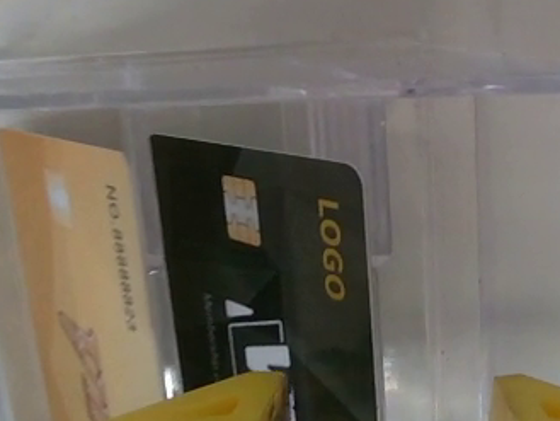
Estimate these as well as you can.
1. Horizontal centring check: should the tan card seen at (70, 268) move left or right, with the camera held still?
right
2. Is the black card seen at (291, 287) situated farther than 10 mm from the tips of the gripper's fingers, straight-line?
yes
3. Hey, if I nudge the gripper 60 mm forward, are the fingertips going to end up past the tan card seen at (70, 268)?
yes
